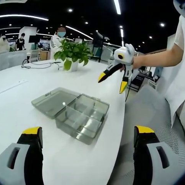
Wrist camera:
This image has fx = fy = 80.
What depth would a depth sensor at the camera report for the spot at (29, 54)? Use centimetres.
Depth: 190.8 cm.
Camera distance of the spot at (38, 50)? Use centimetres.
It's 208.8 cm away.
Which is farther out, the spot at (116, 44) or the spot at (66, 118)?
The more distant is the spot at (116, 44).
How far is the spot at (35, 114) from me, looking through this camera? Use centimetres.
Estimated at 21.5 cm.
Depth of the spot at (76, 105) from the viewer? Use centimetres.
Around 28.9 cm.
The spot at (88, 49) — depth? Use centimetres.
The depth is 65.9 cm.
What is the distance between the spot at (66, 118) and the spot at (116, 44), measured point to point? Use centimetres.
Approximately 591.4 cm.
